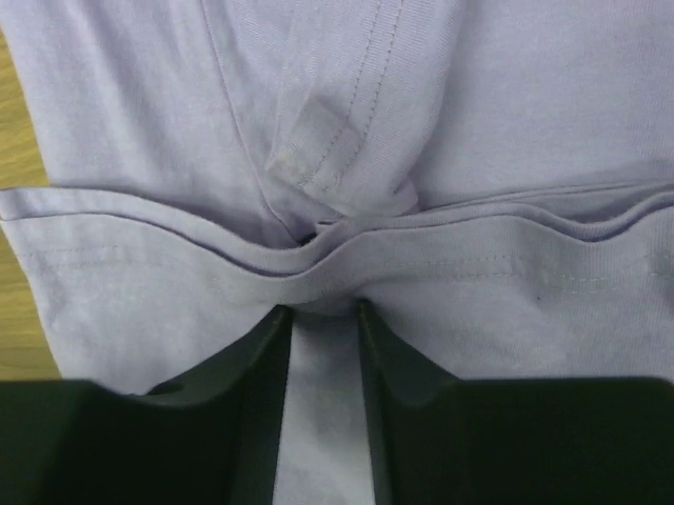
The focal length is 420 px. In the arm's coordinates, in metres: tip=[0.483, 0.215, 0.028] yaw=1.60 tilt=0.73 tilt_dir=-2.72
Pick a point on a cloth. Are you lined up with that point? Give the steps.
Cloth: at (471, 152)
Going straight down, the gripper lands at: (323, 309)
Offset right in the image ≈ 0.049 m
Offset up in the image ≈ 0.054 m
Image right, in the arm's axes = (cos(yaw), sin(yaw)) = (cos(1.60), sin(1.60)) = (-0.029, 1.000)
Image up, in the arm's axes = (-sin(yaw), cos(yaw)) = (-1.000, -0.029)
Move = offset right × image right + offset up × image up = 0.049 × (-0.029, 1.000) + 0.054 × (-1.000, -0.029) = (-0.055, 0.047) m
Goal = tip + move = (0.483, 0.215) + (-0.055, 0.047) = (0.428, 0.262) m
Length of the move = √((-0.055)² + 0.047²) = 0.072 m
Lined up (within 0.02 m)? 0.072 ≥ 0.02, so no
